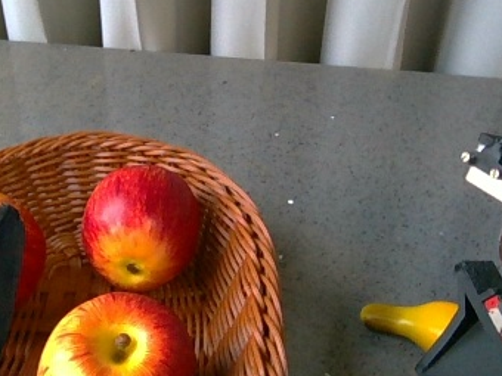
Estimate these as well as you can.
wrist cam up-down from the tool axis to the red apple at (117, 360) (millimeters; count up as positive): -157
end effector to the wicker basket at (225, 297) axial (millimeters): 161
the red apple at (117, 360) L-R distance from jaws (millimeters; use signs: + is right): -46
the red apple at (117, 360) approach depth from the gripper tips (millimeters): 89
